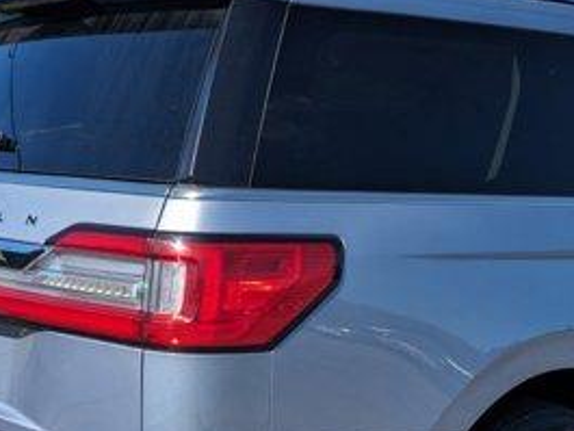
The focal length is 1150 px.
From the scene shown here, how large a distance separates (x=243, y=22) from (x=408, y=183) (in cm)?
55

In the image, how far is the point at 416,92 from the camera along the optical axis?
2.99 meters

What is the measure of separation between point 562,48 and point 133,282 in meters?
1.52

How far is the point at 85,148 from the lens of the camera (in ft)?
9.66

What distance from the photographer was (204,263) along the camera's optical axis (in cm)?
251

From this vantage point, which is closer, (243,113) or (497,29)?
(243,113)

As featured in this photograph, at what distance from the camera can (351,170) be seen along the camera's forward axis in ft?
9.14

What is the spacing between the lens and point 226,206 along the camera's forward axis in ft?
8.41

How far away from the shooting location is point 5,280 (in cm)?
289

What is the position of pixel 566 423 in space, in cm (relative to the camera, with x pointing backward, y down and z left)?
(-310, 57, -77)

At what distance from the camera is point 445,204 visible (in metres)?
2.89

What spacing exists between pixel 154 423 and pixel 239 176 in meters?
0.57

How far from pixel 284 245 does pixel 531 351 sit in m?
0.78

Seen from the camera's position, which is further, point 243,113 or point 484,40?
point 484,40

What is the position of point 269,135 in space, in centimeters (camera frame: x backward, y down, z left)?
(-269, -18, 4)

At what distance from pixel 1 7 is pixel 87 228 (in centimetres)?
110

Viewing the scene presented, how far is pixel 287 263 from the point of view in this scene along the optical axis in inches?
102

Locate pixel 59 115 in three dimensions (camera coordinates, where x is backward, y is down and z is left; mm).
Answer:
(-3115, -251, 577)

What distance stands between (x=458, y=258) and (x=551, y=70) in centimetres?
79

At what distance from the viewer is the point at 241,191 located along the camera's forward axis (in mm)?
2600
